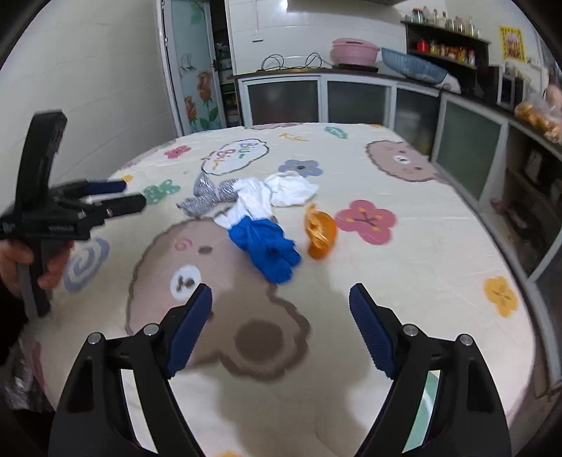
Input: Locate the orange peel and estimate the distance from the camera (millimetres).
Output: (319, 230), 228 millimetres
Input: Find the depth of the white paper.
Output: The white paper sits 278 millimetres from the camera.
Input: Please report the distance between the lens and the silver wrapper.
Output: The z-distance from the camera to the silver wrapper is 287 millimetres.
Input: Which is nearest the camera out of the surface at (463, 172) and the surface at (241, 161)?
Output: Comparing how far the surface at (463, 172) and the surface at (241, 161) are from the camera, the nearer is the surface at (241, 161).
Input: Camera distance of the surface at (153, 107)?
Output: The surface at (153, 107) appears at a camera distance of 1374 millimetres.
